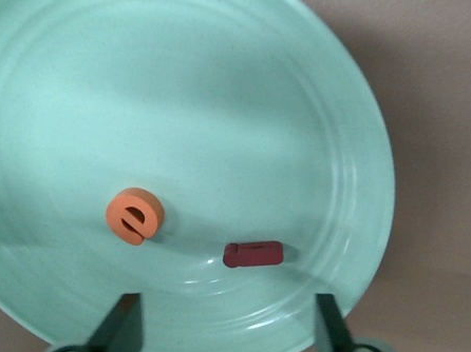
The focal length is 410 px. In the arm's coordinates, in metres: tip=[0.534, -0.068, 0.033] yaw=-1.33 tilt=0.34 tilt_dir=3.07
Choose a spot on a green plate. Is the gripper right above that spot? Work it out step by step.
Green plate: pixel (145, 67)
Spot straight below the gripper: (237, 266)
Error right in the picture ≈ -0.037 m
Error up in the picture ≈ 0.089 m
Picture right, in the arm's axes = (cos(yaw), sin(yaw)) = (cos(-1.33), sin(-1.33)) = (0.238, -0.971)
Picture up, in the arm's axes = (-sin(yaw), cos(yaw)) = (0.971, 0.238)
Move = error right × picture right + error up × picture up = -0.037 × (0.238, -0.971) + 0.089 × (0.971, 0.238) = (0.078, 0.057) m
Target = tip + move = (0.534, -0.068) + (0.078, 0.057) = (0.612, -0.011) m
Length of the move = √(0.078² + 0.057²) = 0.097 m
Lined up (within 0.02 m)? 0.097 ≥ 0.02, so no
